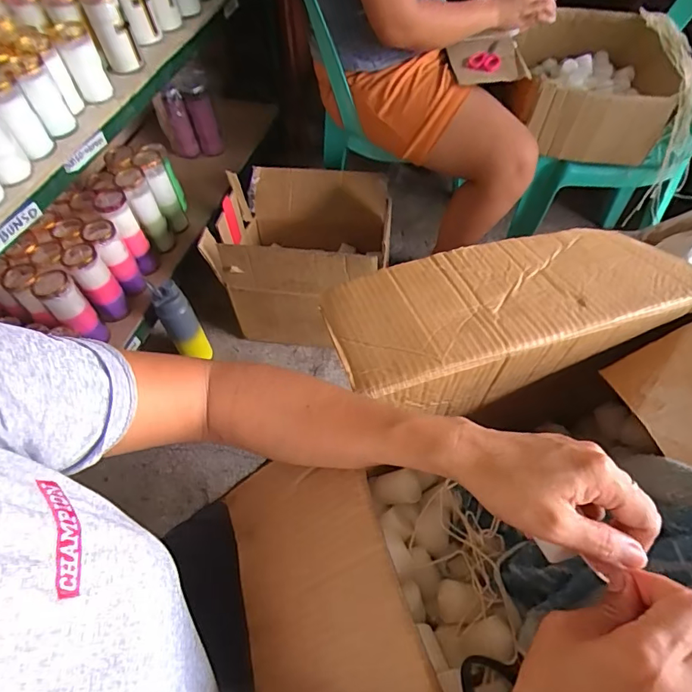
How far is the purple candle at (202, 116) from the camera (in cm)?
148.9
